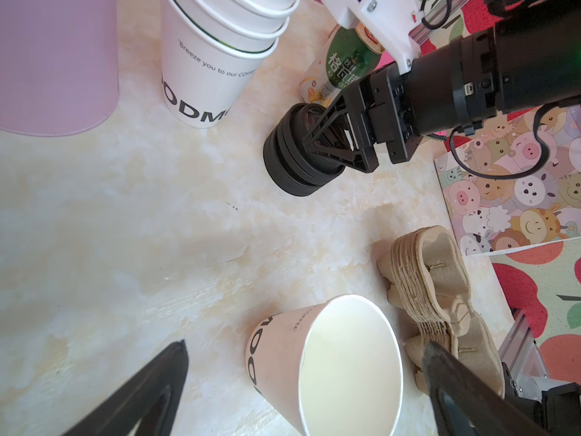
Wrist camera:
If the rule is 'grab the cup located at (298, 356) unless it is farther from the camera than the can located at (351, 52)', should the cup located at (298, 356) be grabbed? yes
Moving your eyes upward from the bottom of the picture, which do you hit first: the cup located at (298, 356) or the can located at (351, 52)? the cup
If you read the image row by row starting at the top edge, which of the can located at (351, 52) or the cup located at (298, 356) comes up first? the can
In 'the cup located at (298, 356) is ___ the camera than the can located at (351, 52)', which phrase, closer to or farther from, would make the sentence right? closer to
